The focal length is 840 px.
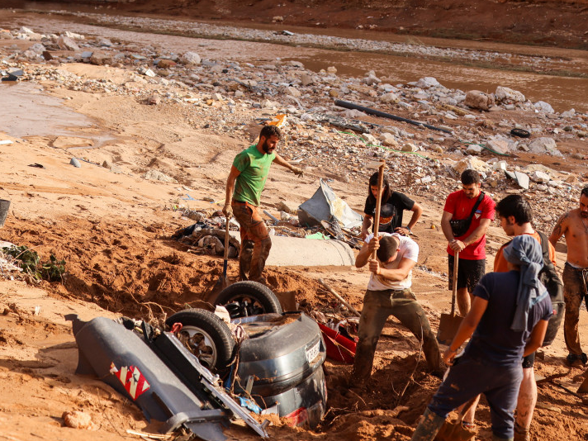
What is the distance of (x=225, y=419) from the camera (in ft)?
16.2

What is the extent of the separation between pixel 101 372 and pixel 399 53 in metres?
29.5

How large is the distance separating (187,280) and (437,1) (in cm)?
3573

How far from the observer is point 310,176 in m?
12.9

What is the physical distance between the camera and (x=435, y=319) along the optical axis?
25.0 feet

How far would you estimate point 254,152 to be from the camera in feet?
24.5

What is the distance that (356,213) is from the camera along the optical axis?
10726 millimetres

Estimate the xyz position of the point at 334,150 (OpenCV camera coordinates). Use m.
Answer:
(0.69, -1.19, 14.14)

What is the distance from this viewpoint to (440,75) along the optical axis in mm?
27498

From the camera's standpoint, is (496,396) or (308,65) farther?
(308,65)

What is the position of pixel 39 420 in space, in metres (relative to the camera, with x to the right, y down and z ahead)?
(-1.32, 1.03, 4.40)

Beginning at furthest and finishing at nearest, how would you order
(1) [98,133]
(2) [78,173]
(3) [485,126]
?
1. (3) [485,126]
2. (1) [98,133]
3. (2) [78,173]

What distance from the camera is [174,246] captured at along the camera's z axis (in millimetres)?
8849

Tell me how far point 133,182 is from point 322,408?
676cm

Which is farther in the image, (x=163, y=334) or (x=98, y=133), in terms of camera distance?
(x=98, y=133)

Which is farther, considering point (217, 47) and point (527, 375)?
point (217, 47)

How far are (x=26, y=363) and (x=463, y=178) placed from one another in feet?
11.8

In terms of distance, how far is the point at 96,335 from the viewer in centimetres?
513

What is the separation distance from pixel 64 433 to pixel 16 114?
42.3 feet

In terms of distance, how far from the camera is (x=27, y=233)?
8516mm

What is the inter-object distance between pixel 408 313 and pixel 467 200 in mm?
1433

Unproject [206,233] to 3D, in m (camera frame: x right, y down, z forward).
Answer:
(-0.93, 0.13, 8.98)

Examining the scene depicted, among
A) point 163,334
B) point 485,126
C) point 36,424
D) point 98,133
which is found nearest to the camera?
point 36,424
